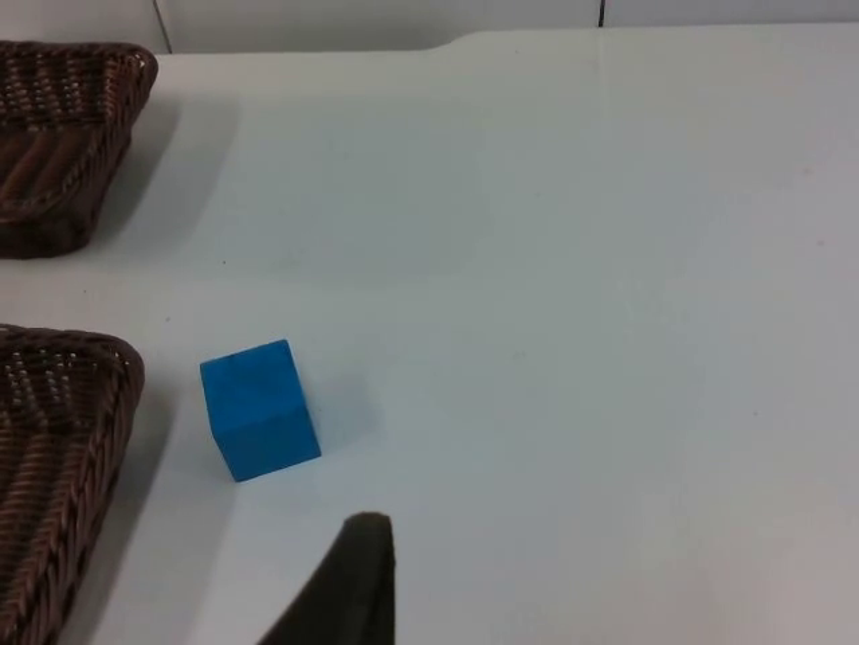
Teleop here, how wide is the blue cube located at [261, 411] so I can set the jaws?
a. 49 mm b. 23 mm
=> a.
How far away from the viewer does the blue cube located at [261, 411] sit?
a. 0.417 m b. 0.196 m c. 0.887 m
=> a.
